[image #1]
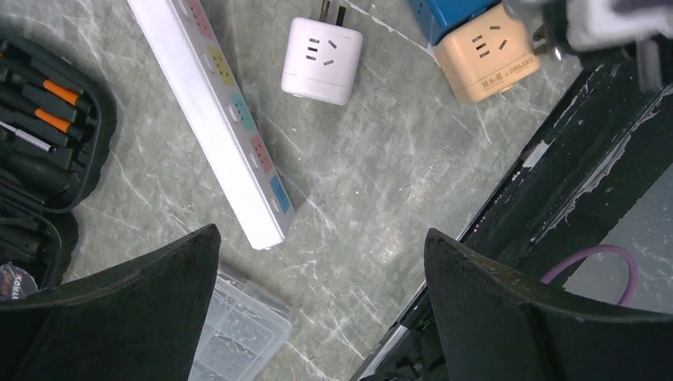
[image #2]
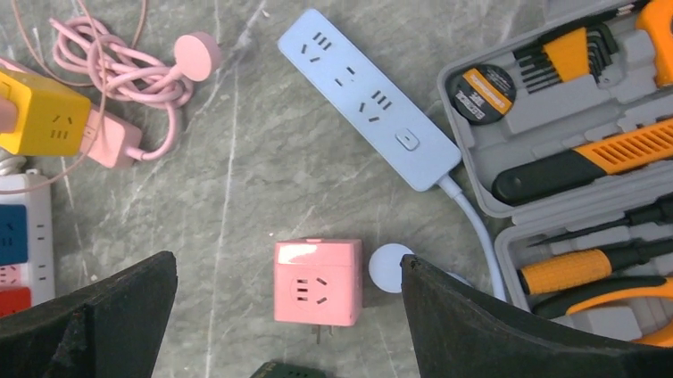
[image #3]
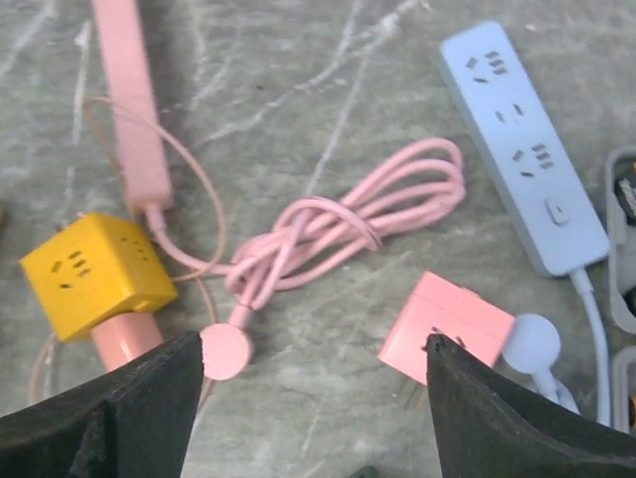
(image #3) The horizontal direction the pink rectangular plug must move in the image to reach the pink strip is left.
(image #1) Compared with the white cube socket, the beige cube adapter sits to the right in the photo.
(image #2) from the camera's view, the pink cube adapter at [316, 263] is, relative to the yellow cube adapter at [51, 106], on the right.
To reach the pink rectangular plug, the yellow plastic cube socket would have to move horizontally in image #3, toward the right.
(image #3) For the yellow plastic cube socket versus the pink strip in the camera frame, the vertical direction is down.
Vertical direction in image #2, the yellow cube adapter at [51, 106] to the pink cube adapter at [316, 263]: down.
